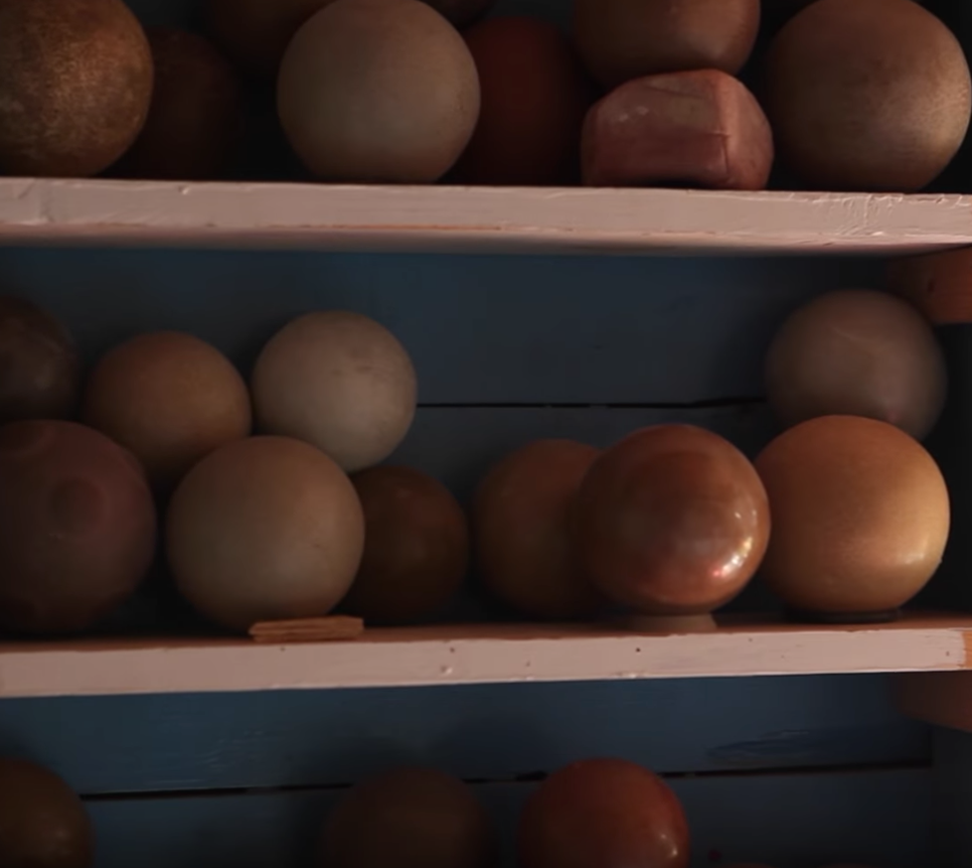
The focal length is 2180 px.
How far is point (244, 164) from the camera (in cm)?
112.7
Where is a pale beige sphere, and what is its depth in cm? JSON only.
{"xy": [265, 534], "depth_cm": 97.9}
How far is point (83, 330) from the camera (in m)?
1.11
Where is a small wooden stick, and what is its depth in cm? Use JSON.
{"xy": [308, 630], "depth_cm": 97.3}
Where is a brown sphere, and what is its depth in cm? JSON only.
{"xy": [852, 517], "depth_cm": 102.2}
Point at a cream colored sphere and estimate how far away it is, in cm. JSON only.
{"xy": [336, 387], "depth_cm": 104.5}
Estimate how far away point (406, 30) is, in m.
1.02
